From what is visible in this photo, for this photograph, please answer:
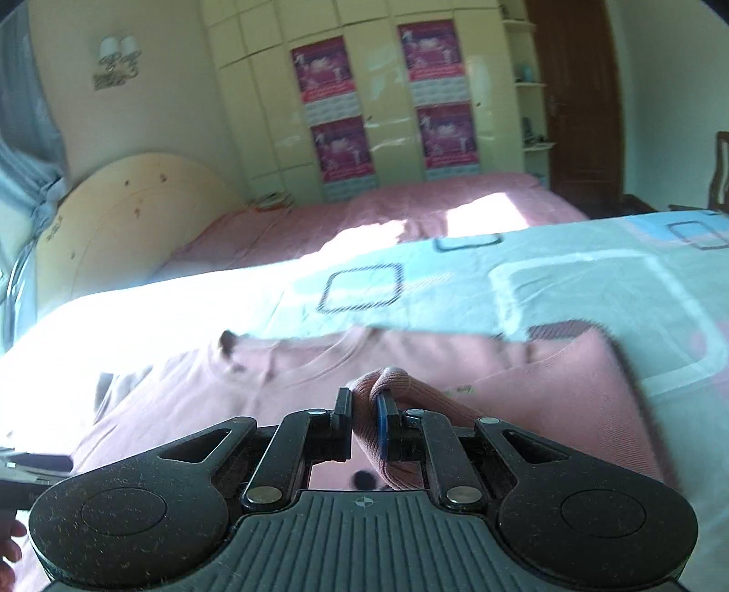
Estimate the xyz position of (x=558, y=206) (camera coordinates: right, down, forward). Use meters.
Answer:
(0.740, -0.414, 1.103)

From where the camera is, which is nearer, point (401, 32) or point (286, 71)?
point (401, 32)

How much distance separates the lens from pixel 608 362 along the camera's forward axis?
0.23 m

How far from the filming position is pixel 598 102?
2017 millimetres

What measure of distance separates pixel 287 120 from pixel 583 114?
2.50m

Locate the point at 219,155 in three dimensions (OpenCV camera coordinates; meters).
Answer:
(-1.037, -1.147, 2.087)

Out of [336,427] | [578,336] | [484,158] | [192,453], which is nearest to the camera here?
[192,453]

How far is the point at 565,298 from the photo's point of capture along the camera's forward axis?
0.33 meters

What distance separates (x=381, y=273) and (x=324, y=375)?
19.7cm

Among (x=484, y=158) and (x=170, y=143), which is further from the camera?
(x=484, y=158)

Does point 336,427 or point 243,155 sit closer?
point 336,427

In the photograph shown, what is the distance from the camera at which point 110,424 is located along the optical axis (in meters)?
0.31

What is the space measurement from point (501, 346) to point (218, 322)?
1.230ft

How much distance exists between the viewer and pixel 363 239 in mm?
1187

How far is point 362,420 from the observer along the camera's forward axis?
128 millimetres

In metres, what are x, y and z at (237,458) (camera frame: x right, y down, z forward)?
(-0.030, 0.034, 0.072)

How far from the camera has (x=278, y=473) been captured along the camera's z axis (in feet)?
0.21

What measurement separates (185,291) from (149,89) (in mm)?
1724

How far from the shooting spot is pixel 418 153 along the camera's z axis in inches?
86.67

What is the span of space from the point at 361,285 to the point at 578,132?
3016mm

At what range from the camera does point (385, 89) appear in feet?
6.43

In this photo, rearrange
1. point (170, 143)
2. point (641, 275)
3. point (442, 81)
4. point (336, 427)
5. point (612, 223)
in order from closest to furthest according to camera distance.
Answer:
point (336, 427)
point (641, 275)
point (612, 223)
point (170, 143)
point (442, 81)

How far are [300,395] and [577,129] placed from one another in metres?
3.19
